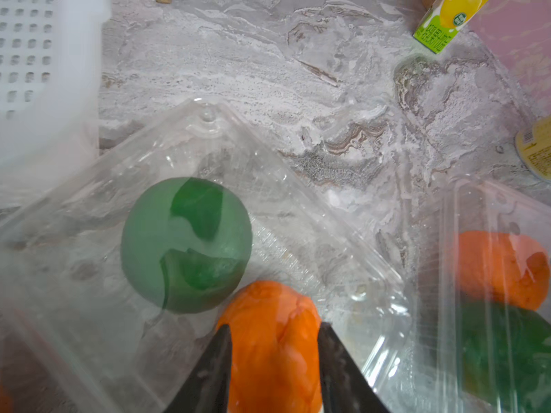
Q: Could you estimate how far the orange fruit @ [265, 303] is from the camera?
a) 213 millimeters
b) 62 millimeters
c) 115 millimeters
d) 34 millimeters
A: c
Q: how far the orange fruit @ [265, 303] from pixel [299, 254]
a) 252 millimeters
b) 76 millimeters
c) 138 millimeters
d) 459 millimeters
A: b
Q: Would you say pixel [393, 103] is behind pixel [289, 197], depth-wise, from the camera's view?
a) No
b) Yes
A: b
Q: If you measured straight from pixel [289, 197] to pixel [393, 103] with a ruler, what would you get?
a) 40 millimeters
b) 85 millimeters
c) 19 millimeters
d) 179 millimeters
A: d
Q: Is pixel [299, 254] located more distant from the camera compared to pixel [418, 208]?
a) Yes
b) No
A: b
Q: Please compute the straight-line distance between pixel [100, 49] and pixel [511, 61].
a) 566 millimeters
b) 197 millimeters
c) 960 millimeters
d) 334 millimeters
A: a
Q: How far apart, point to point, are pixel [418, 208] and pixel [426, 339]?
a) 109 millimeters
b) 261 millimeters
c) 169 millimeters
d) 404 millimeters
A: a
